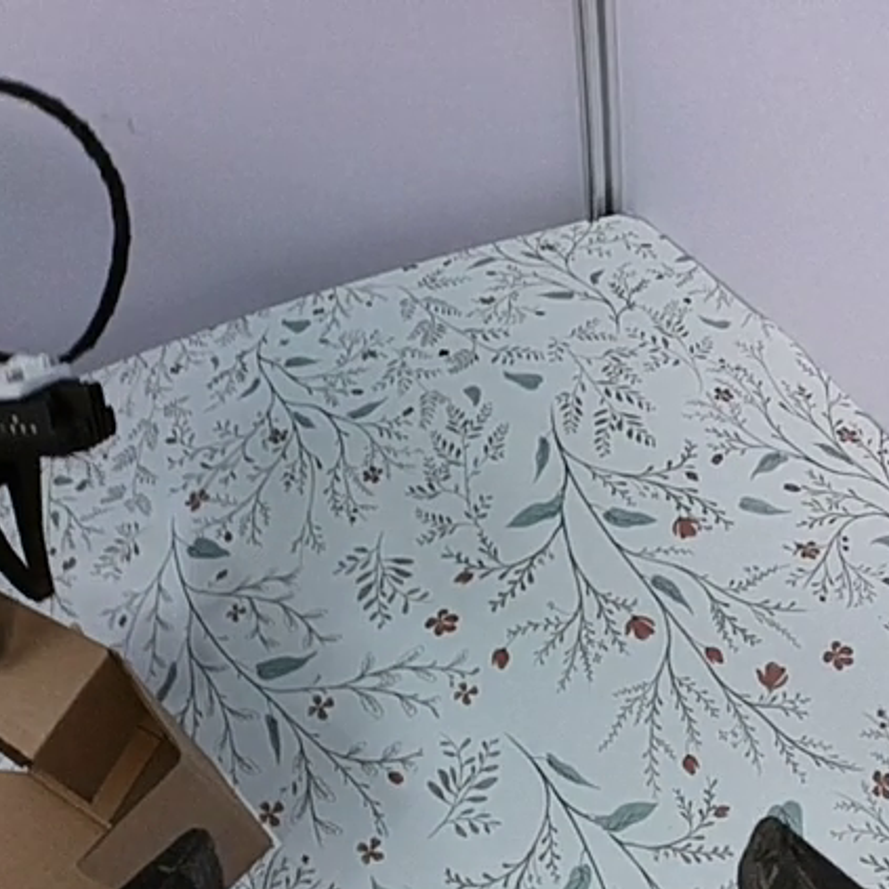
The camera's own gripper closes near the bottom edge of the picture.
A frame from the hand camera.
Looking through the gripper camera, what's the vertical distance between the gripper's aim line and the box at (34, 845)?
Down 8.2in.
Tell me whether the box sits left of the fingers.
Yes.
